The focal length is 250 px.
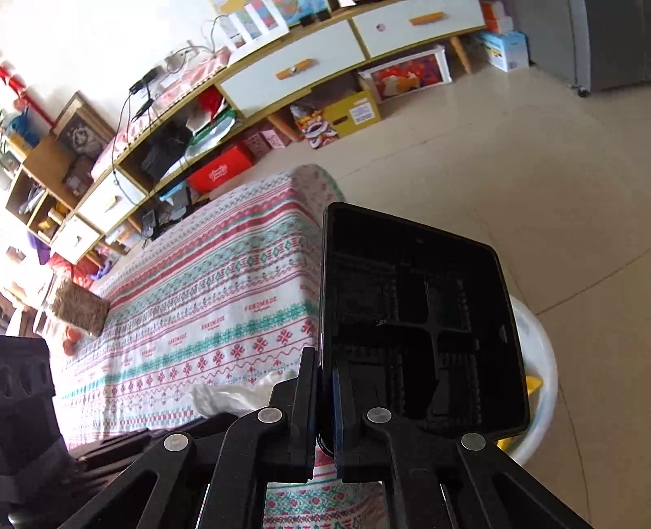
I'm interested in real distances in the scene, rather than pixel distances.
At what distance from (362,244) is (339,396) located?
0.343 ft

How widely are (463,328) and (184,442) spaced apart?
0.161m

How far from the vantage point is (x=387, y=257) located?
170mm

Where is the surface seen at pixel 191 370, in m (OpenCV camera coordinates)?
(-0.154, 0.117, 0.281)

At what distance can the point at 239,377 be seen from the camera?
25.3 cm

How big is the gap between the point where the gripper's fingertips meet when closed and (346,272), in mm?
52

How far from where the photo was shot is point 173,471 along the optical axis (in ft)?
0.152

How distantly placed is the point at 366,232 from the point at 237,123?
1103mm

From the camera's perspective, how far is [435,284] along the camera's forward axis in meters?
0.168

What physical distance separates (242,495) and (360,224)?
0.150m

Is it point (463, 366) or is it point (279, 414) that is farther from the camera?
point (463, 366)

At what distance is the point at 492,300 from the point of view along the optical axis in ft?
0.525

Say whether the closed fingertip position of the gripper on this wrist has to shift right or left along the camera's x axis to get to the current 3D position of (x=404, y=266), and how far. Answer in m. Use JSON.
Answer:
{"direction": "right", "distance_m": 0.053}

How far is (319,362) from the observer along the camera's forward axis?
0.346 ft

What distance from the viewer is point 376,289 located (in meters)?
0.159

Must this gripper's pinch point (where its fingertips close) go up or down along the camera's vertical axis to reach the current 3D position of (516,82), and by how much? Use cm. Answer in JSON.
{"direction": "up", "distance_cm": 99.5}

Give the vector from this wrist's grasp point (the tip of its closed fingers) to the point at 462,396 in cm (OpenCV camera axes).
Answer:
(8.4, 3.9, 0.5)

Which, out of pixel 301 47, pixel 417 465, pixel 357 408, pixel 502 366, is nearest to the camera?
pixel 417 465

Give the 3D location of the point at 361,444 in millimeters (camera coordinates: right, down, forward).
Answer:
(11, 48, 63)

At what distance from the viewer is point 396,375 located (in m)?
0.136

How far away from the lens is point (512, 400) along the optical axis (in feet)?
0.398

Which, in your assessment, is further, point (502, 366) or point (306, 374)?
point (502, 366)

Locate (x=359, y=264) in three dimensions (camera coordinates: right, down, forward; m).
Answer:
(0.023, -0.005, 0.167)

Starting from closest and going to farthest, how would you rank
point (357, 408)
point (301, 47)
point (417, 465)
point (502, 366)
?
point (417, 465) → point (357, 408) → point (502, 366) → point (301, 47)

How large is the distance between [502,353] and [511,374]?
0.015 meters

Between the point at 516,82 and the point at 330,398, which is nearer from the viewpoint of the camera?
the point at 330,398

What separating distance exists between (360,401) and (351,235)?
4.21 inches
